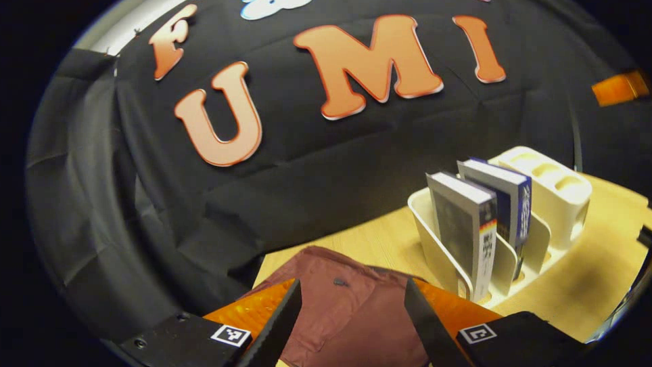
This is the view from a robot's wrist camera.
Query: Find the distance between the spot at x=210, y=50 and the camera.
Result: 47.8 centimeters or so.
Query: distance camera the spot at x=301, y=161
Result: It's about 62.1 centimeters away.
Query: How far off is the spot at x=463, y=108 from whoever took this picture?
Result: Maybe 56.3 centimeters.
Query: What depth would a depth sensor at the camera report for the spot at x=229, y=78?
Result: It's 51.5 centimeters away.
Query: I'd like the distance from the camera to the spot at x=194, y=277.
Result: 57.4 centimeters.
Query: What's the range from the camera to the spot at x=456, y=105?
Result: That's 56.0 centimeters.
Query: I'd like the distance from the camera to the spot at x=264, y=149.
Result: Estimated at 60.2 centimeters.
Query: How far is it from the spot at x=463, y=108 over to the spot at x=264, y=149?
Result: Approximately 64.7 centimeters.
